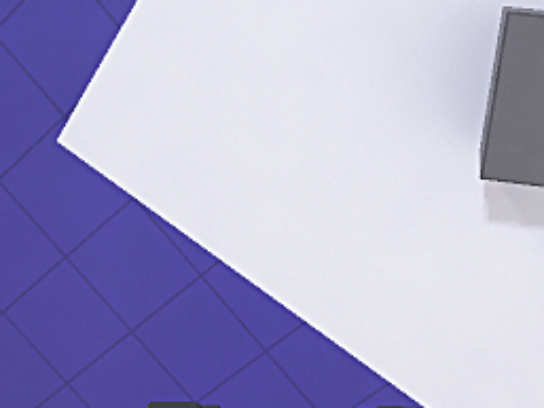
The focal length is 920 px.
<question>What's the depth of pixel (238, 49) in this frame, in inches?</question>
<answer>13 inches.</answer>
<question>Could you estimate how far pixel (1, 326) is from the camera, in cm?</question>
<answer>38 centimeters.</answer>
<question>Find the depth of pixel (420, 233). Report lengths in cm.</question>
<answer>33 centimeters.</answer>
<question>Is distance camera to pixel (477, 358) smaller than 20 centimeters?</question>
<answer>Nope.</answer>
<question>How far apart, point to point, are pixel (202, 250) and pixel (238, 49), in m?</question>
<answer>0.08 meters.</answer>
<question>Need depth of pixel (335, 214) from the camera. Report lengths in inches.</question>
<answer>13 inches.</answer>
